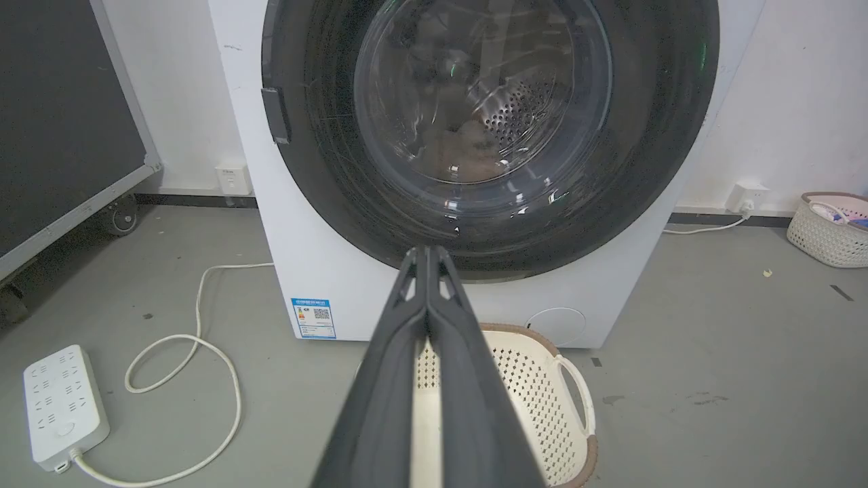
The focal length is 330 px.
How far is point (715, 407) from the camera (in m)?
0.593
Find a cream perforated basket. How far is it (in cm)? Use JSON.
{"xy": [529, 360], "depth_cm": 54.6}
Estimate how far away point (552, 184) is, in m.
0.454
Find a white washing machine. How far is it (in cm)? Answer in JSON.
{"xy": [477, 126], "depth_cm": 45.0}
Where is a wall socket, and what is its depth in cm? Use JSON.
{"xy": [751, 192], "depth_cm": 103.0}
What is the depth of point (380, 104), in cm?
42.6
